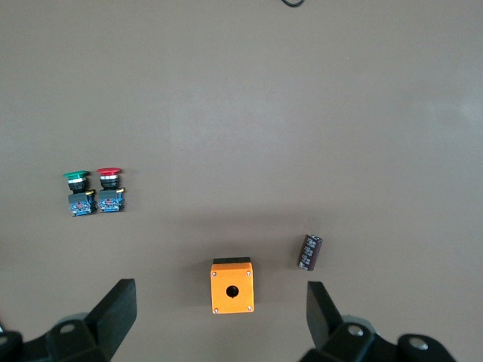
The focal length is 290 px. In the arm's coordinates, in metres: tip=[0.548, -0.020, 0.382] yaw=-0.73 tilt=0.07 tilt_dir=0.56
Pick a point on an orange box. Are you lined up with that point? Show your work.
Orange box: pixel (232, 273)
Spot straight below the gripper: (231, 204)
Gap right in the image ≈ -0.001 m
Gap up in the image ≈ -0.112 m
Image right, in the arm's axes = (cos(yaw), sin(yaw)) = (cos(-0.73), sin(-0.73)) = (0.745, -0.667)
Image up, in the arm's axes = (-sin(yaw), cos(yaw)) = (0.667, 0.745)
Move = gap right × image right + gap up × image up = -0.001 × (0.745, -0.667) + (-0.112) × (0.667, 0.745) = (-0.075, -0.083) m
Goal = tip + move = (0.548, -0.020) + (-0.075, -0.083) = (0.473, -0.103) m
Length of the move = √((-0.075)² + (-0.083)²) = 0.112 m
Lined up (within 0.02 m)? 0.112 ≥ 0.02, so no
